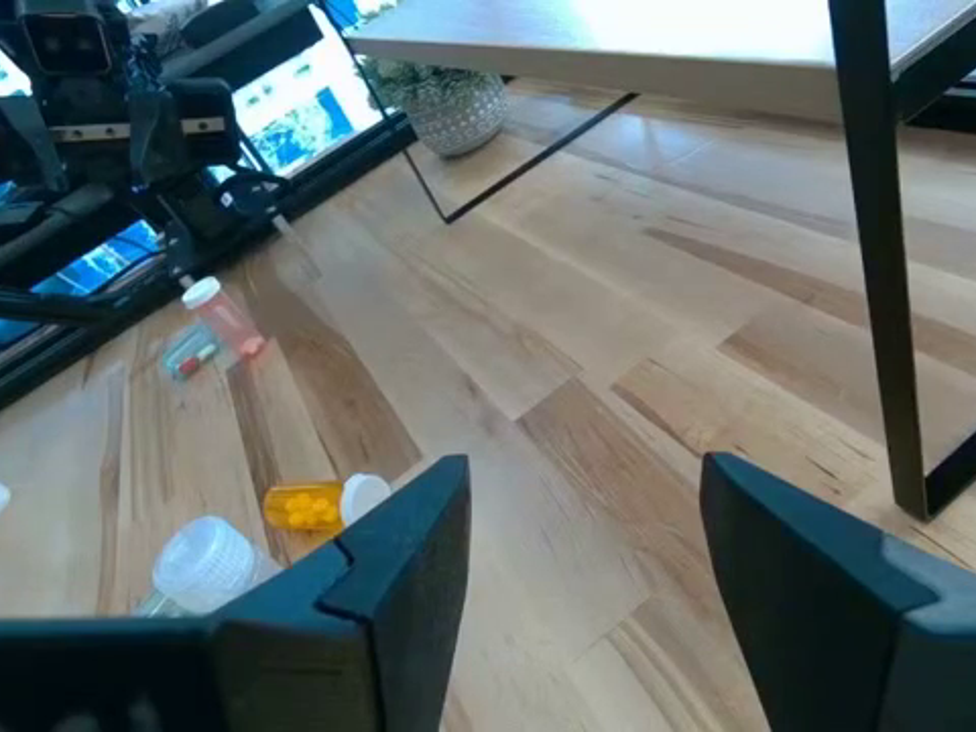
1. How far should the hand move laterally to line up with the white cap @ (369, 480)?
0.084 m to the left
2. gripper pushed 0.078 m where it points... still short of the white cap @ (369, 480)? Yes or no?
yes
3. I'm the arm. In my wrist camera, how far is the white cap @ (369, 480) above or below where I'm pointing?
0.096 m down
